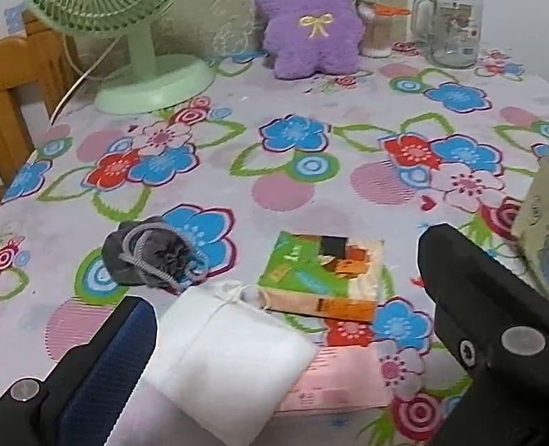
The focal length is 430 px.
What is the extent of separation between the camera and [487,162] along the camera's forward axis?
0.37 meters

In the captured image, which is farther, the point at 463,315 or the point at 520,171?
the point at 520,171

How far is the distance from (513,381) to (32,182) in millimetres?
470

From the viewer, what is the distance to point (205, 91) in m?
0.54

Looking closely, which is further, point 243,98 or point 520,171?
point 243,98

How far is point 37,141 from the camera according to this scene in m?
0.70

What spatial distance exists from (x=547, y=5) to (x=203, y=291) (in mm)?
813

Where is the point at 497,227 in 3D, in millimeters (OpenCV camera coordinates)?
(173, 6, 302)

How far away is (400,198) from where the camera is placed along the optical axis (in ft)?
1.11

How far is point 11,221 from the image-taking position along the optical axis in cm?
35.9

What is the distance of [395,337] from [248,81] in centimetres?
42.1

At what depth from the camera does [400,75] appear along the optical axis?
54.1 centimetres

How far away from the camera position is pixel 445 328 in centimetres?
8.0

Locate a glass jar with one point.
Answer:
[454,23]

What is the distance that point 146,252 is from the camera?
10.57 inches

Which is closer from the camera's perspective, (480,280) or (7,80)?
(480,280)

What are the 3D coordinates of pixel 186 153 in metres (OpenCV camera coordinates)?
(-0.090, -0.069, 0.423)

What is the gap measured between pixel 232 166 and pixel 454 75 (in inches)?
14.00
